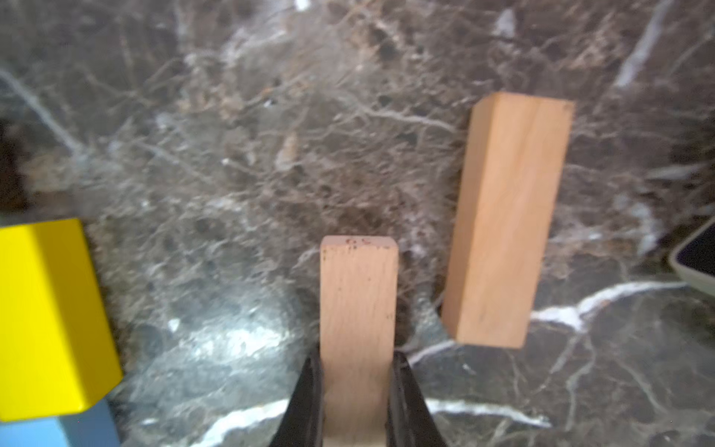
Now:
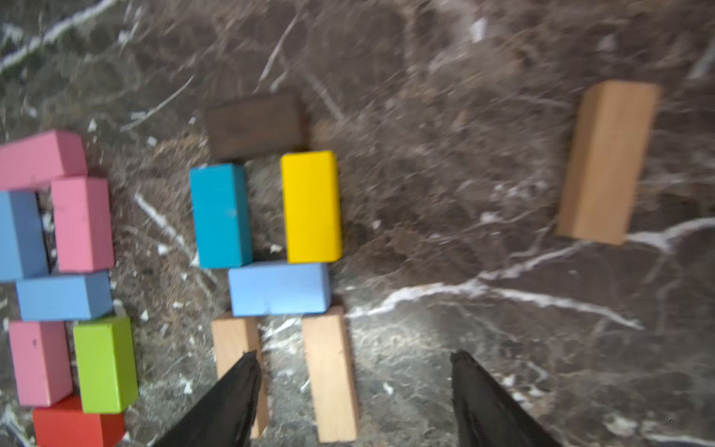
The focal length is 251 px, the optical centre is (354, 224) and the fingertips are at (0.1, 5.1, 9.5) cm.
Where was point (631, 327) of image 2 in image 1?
[536, 426]
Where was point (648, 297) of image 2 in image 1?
[557, 387]
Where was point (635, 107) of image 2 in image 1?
[542, 137]
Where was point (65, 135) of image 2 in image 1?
out of view
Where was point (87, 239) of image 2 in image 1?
out of view
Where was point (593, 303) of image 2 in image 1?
[492, 403]
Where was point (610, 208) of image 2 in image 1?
[505, 298]
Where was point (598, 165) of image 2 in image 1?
[490, 230]
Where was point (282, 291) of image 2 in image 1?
out of view
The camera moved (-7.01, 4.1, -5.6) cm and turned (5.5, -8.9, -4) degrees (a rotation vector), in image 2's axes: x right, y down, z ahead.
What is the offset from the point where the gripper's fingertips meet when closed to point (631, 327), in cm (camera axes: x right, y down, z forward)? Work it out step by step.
Match in image 1: (536, 426)
Lens distortion: small
Corrected for the turn = (536, 426) rotated by (-5.5, 8.9, 4) degrees = (607, 522)
Shift in y = 522 - 327 = 195 px
Pixels from centre = 522 - 224 = 298 px
Depth = (focal length * move down - pixels from centre * move ahead) / shift = (251 * 4.1 - 298 * (-5.6)) / 195 = (1029.1 - (-1668.8)) / 195 = 2697.9 / 195 = 13.8 cm
Right of the camera ~ 15.3 cm
Down from the camera ~ 5.3 cm
From the fingertips = (right, down, depth) - fingertips = (15.3, 5.3, 13.8) - (0.1, 5.1, 9.5) = (15.2, 0.2, 4.3) cm
Between the fingers? no
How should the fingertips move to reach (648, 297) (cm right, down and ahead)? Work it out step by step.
Match in image 1: (557, 387)
Lens distortion: small
Corrected for the turn = (557, 387) rotated by (-5.5, 8.9, 4) degrees = (637, 474)
Shift in y = 474 - 297 = 177 px
Pixels from centre = 474 - 224 = 250 px
Depth = (focal length * move down - pixels from centre * move ahead) / shift = (251 * 4.1 - 250 * (-5.6)) / 177 = (1029.1 - (-1400)) / 177 = 2429.1 / 177 = 13.7 cm
Right of the camera ~ 16.1 cm
Down from the camera ~ 3.7 cm
From the fingertips = (right, down, depth) - fingertips = (16.1, 3.7, 13.7) - (0.1, 5.1, 9.5) = (16.0, -1.4, 4.2) cm
Between the fingers? no
